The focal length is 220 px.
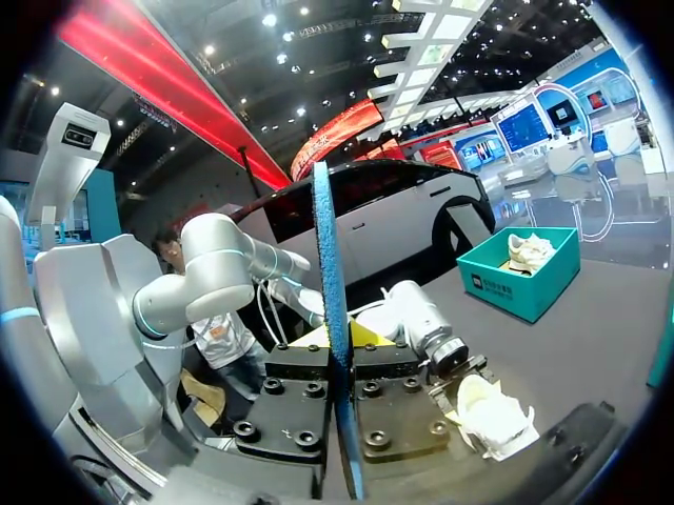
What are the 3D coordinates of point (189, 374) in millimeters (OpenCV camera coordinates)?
(-1354, 1170, 1378)

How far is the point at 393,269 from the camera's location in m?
2.74

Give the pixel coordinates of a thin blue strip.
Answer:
(332, 264)

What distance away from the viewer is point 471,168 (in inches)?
248.27

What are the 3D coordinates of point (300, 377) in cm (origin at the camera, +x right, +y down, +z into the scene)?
(-1.6, 5.3, 7.5)

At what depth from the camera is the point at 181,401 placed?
2.080 ft

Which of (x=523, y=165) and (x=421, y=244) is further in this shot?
(x=523, y=165)

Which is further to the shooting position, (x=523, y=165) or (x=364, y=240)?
(x=523, y=165)

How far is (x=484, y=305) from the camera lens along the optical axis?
0.60 metres

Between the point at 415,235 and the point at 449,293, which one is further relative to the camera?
the point at 415,235

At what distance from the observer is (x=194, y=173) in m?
5.65

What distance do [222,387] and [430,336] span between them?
1.78 m

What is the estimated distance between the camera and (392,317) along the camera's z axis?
1.623 ft

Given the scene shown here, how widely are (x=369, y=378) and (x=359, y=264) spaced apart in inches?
103.87

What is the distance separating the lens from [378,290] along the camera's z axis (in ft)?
9.02

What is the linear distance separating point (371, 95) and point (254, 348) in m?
7.36

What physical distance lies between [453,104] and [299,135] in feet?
19.49

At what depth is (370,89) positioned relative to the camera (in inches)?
234.41
